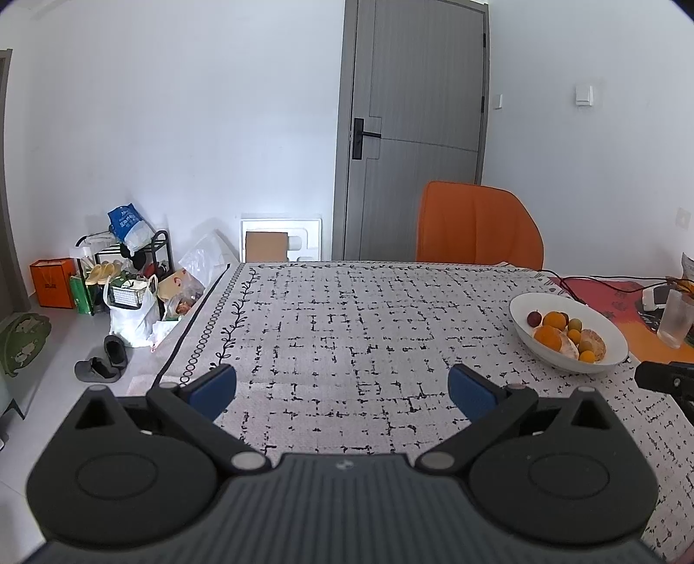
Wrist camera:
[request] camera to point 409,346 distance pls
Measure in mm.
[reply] 394
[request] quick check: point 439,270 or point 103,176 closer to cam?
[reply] point 439,270
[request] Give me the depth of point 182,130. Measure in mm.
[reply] 1493
